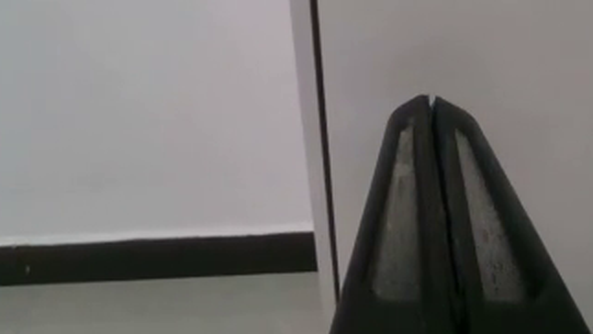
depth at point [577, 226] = 33.2 cm.
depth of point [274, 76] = 57.7 cm.
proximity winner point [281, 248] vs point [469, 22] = Point [469, 22].
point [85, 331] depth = 72.6 cm.
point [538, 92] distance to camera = 27.0 cm.
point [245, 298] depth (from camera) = 72.6 cm.
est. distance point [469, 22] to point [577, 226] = 15.7 cm.
